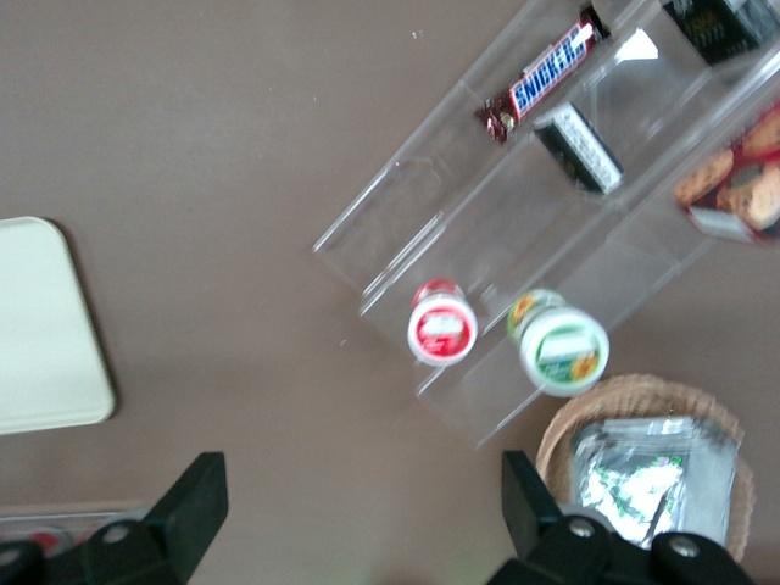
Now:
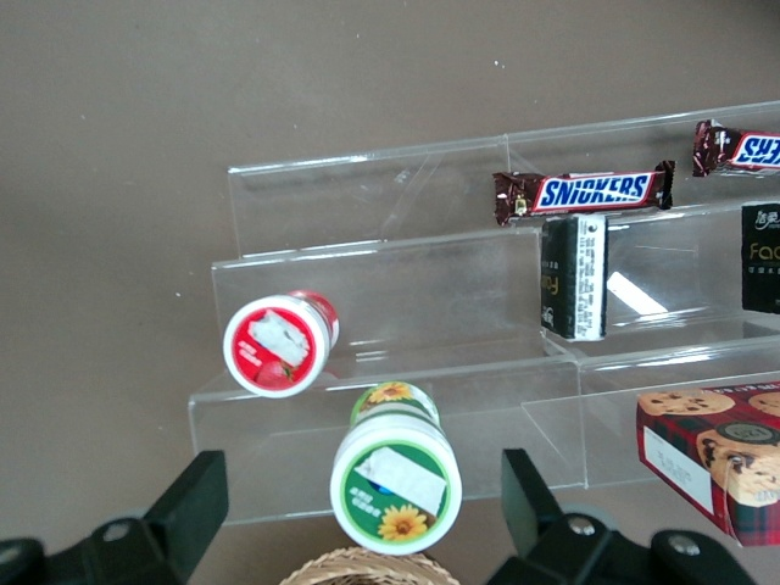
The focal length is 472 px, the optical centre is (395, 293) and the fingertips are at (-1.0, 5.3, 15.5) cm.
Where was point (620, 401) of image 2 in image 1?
[664, 200]
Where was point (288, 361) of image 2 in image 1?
[456, 331]
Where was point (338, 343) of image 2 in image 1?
[467, 298]
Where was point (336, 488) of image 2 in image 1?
[537, 373]
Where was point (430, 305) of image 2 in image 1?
[503, 232]
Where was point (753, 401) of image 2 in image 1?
[745, 150]
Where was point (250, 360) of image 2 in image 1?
[436, 345]
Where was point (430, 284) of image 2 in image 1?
[492, 220]
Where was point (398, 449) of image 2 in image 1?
[553, 333]
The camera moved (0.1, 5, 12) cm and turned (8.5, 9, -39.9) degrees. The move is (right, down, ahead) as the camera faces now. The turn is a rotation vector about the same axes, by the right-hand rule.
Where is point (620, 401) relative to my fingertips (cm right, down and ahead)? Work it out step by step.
Match in image 1: (664, 200)
Lens distortion: small
With the camera's turn undone = (664, 200) rotated by (-8.5, -9, 39.9) degrees = (555, 427)
Disparity in x = 555 - 620 = -65 px
Pixels from centre = 555 - 395 = 160 px
Depth = (focal length * move right - pixels from centre * move ahead) / disparity = (472 * 0.1 - 160 * 12) / (-65) = (47.2 - 1920) / (-65) = -1872.8 / (-65) = 28.8 cm
Right of the camera: about 13.9 cm
Down from the camera: about 6.7 cm
Offset = (right, down, depth) - fingertips = (13.9, 6.7, 28.8) - (-1.0, 5.3, 15.5) = (14.9, 1.4, 13.3) cm
Between the fingers? no
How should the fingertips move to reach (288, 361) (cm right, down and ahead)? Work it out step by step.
Match in image 1: (456, 331)
Lens distortion: small
With the camera's turn undone = (456, 331) rotated by (-8.5, -9, 39.9) degrees = (325, 403)
Disparity in y = 403 - 361 = 42 px
Pixels from centre = 403 - 293 = 110 px
Depth = (focal length * move down - pixels from centre * move ahead) / disparity = (472 * 5 - 110 * 12) / 42 = (2360 - 1320) / 42 = 1040 / 42 = 24.8 cm
Right of the camera = (x - centre x) * depth / focal length = (288 - 395) * 24.8 / 472 = -5.6 cm
Down from the camera = (y - centre y) * depth / focal length = (361 - 293) * 24.8 / 472 = 3.6 cm
Offset = (right, down, depth) - fingertips = (-5.6, 3.6, 24.8) - (-1.0, 5.3, 15.5) = (-4.6, -1.7, 9.3) cm
Between the fingers? no
